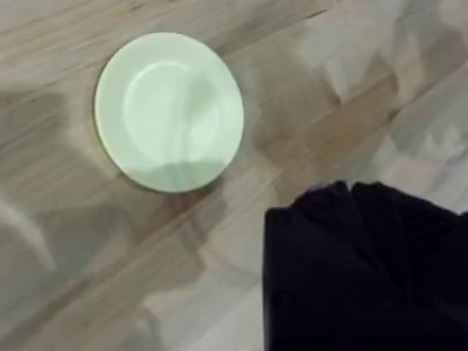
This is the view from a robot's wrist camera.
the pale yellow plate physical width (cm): 11.3
